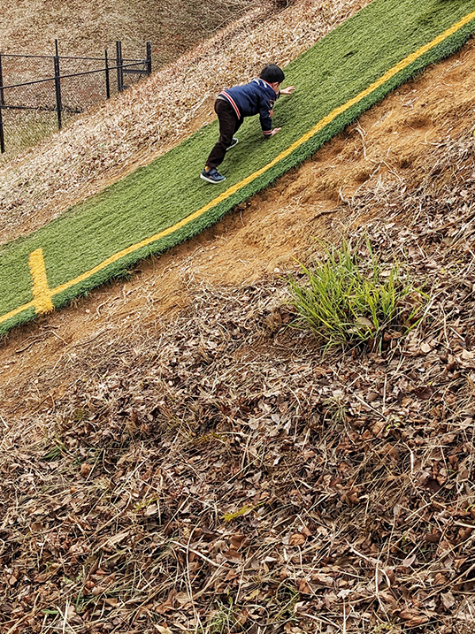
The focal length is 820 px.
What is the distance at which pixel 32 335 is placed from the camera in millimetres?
5782

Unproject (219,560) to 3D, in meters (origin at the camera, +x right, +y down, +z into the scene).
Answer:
(-0.07, 0.92, 3.34)

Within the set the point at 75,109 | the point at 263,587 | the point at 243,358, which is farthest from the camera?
the point at 75,109

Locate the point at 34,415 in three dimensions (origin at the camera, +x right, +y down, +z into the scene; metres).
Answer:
(-1.14, 0.53, 4.70)

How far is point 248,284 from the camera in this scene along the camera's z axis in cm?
485

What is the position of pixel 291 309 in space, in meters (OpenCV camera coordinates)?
(0.28, -0.05, 4.32)

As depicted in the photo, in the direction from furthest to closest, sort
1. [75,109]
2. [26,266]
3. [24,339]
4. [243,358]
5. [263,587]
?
[75,109]
[26,266]
[24,339]
[243,358]
[263,587]

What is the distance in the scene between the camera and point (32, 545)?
3842 mm

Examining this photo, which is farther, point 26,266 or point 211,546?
point 26,266

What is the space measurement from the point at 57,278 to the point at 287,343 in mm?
2877

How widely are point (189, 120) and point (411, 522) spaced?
6.73m

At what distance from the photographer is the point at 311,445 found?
356 cm

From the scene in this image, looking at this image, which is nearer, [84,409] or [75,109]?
[84,409]

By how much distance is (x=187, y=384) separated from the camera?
425 centimetres

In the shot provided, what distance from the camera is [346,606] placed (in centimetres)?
291

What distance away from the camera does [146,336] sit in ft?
16.0

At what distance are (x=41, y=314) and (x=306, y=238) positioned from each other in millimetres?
2097

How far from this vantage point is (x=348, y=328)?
3.90 metres

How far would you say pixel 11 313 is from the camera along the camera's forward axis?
6.20 meters

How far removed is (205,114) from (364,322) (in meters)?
5.66

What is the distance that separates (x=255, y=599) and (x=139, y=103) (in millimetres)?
8762

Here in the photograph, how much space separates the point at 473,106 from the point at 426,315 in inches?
77.3

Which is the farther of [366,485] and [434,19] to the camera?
[434,19]
